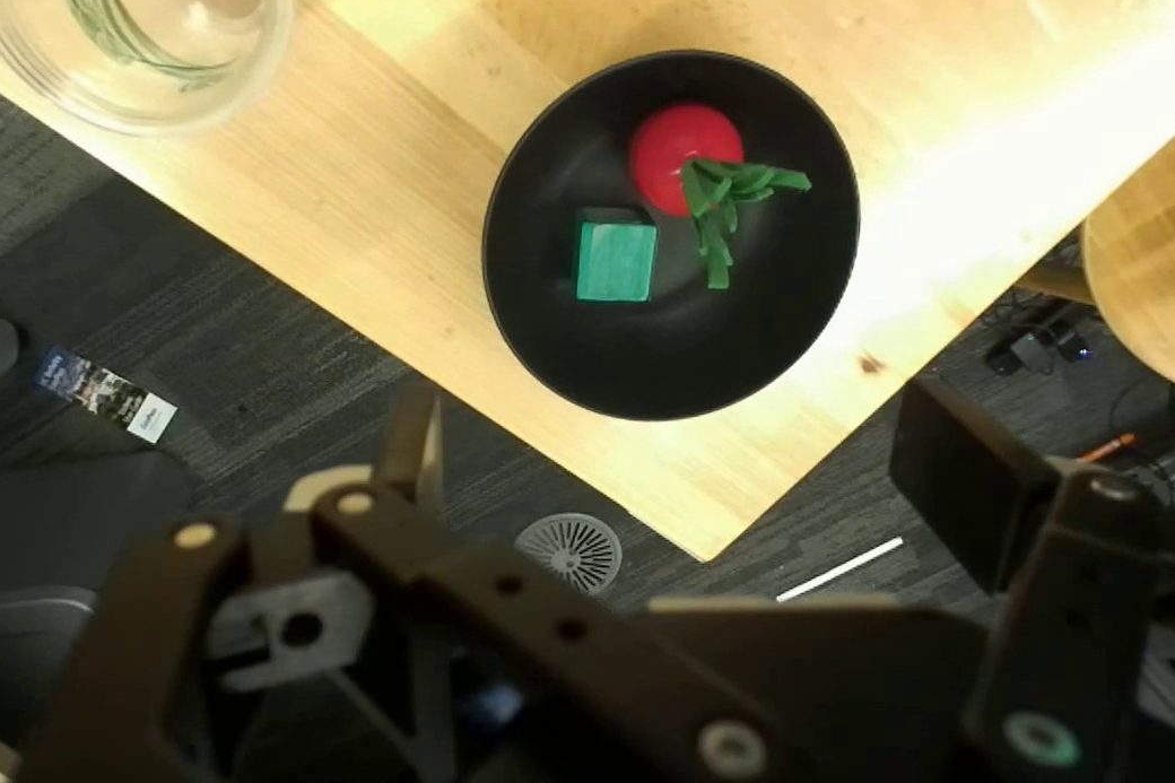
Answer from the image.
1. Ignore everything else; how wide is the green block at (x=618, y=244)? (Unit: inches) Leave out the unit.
1.4
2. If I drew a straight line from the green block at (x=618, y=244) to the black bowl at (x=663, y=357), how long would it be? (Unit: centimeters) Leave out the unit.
6.7
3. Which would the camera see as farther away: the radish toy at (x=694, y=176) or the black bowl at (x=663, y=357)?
black bowl
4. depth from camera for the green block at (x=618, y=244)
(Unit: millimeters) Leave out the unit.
401
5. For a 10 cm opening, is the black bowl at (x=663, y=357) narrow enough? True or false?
False.
